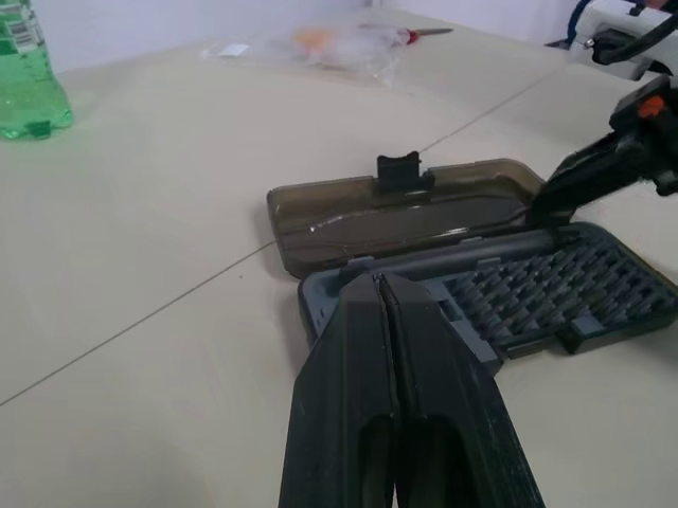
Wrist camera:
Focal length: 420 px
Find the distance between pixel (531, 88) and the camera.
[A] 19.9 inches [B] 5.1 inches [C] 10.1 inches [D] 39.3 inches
[A]
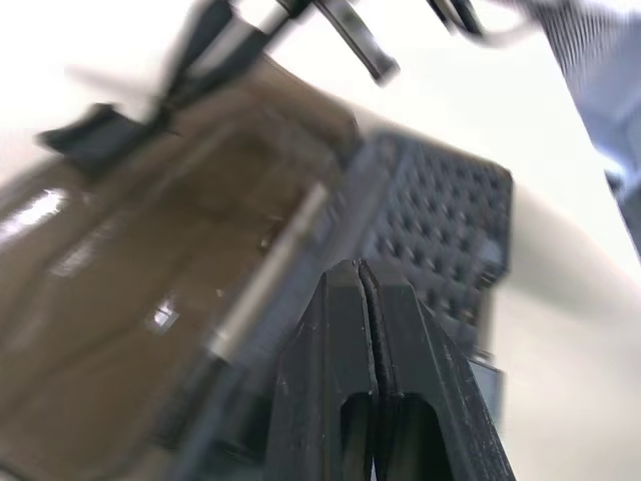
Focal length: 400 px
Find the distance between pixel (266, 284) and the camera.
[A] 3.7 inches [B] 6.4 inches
[B]
